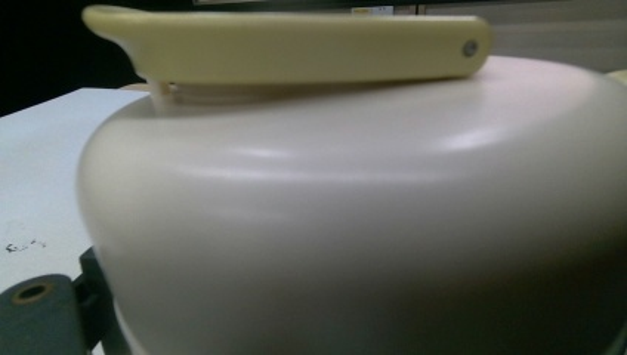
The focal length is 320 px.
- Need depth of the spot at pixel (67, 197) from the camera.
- 10.8 inches
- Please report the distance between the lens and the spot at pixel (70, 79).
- 40.7 inches
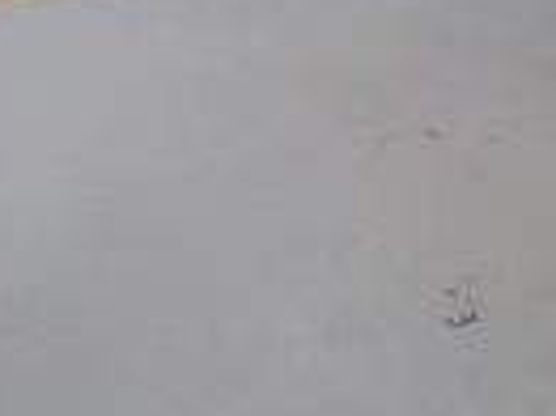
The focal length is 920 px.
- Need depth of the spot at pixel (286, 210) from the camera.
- 12.6 inches
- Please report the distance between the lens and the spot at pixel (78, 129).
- 13.9 inches
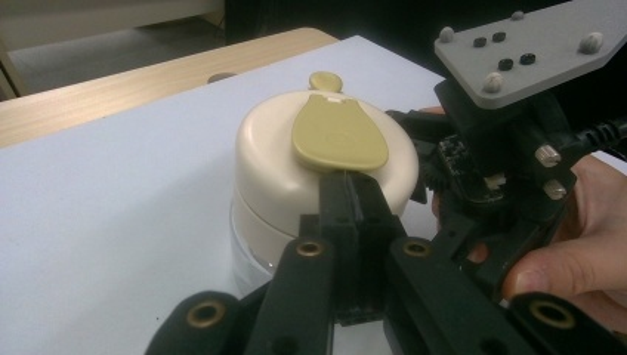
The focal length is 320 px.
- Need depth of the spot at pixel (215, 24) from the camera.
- 75.3 inches
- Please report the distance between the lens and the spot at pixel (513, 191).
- 5.0 inches
